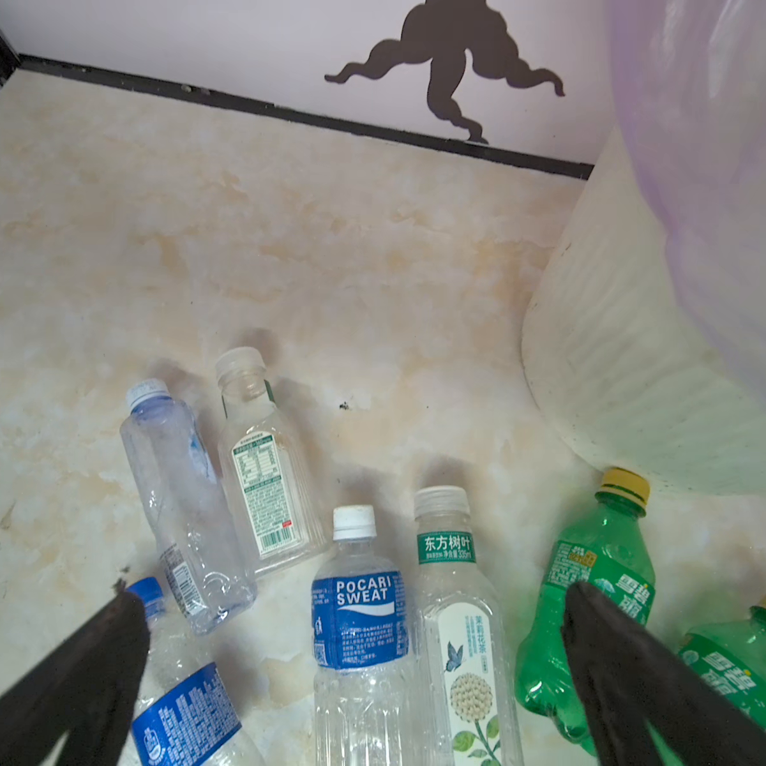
Prompt: Looking at the frame, which way is the bin at 621,371 from the plastic bottles at 263,490, up or down?
Response: up

Prompt: Someone wants to drag the bin at 621,371 to the plastic bottles at 263,490. Do they drag it right or left in the picture?
Response: left

Prompt: Would the fingertips end up short of the plastic bottles at 263,490 if the gripper moved forward exactly 4.7 inches? Reply YES or NO.
Response: YES

